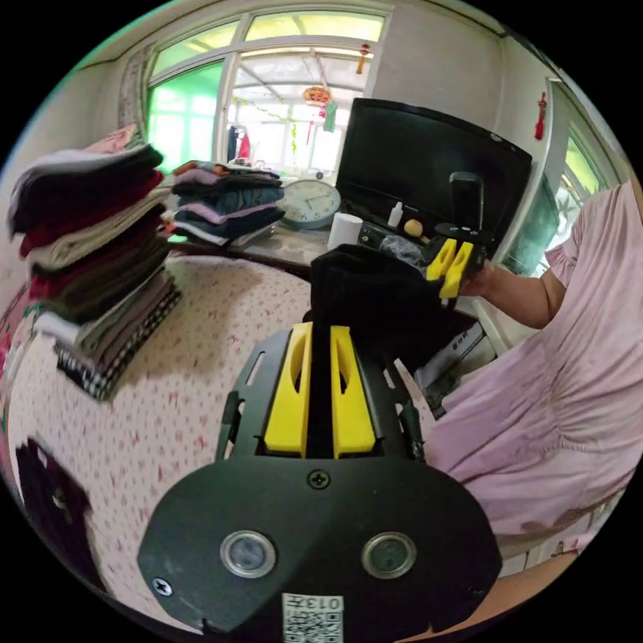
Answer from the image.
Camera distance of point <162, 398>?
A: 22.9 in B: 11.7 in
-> B
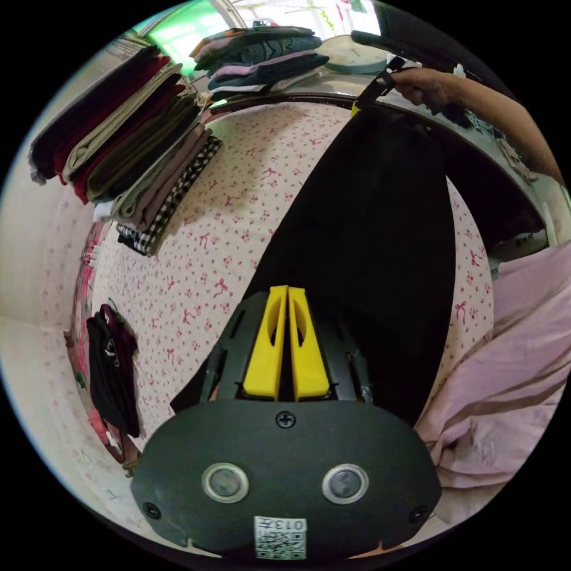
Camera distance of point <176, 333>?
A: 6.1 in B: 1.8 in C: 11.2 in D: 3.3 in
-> C
